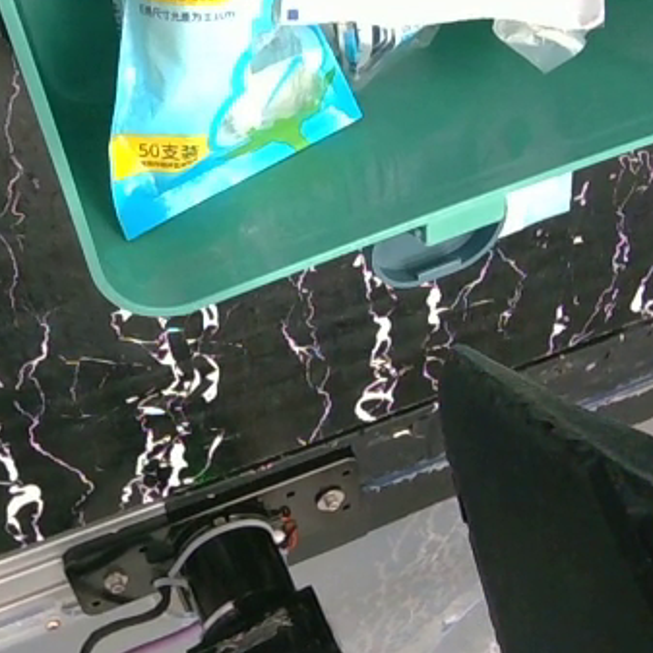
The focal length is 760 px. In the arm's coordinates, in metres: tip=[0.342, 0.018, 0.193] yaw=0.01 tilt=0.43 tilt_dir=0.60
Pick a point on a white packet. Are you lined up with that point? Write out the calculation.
White packet: pixel (549, 49)
Going straight down, the gripper lands at: (106, 154)
Offset right in the image ≈ 0.140 m
Offset up in the image ≈ 0.017 m
Image right, in the arm's axes = (cos(yaw), sin(yaw)) = (cos(0.01), sin(0.01)) = (1.000, 0.010)
Image up, in the arm's axes = (-sin(yaw), cos(yaw)) = (-0.010, 1.000)
Move = offset right × image right + offset up × image up = 0.140 × (1.000, 0.010) + 0.017 × (-0.010, 1.000) = (0.140, 0.018) m
Goal = tip + move = (0.342, 0.018) + (0.140, 0.018) = (0.482, 0.036) m
Length of the move = √(0.140² + 0.018²) = 0.141 m
Lined up (within 0.02 m)? 0.141 ≥ 0.02, so no
